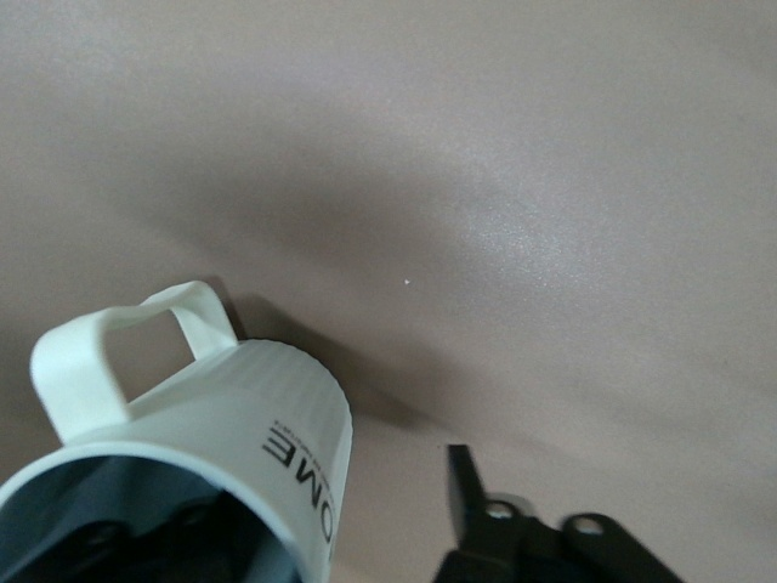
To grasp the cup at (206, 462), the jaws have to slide left.
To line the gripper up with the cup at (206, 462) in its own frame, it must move 3.0 centimetres up.
